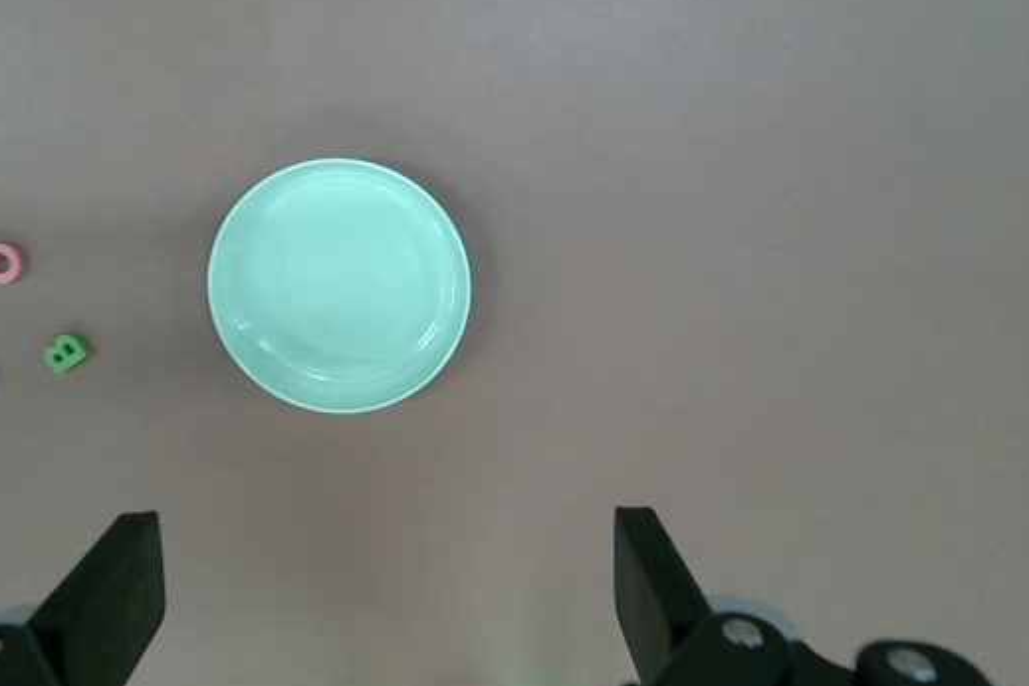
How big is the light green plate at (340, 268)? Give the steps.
Actual size: about 19.8 cm
Edge pixels: (209, 285), (470, 285)
Size in the image = 470 - 209 = 261 px
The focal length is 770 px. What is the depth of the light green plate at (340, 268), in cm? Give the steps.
Distance = focal length * actual size / size in the image = 770 * 19.8 / 261 = 58.4 cm
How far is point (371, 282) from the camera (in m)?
0.599
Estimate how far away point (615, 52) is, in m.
0.567
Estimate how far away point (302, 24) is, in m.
0.568
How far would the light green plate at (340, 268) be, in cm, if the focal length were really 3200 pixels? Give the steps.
Distance = focal length * actual size / size in the image = 3200 * 19.8 / 261 = 242.8 cm
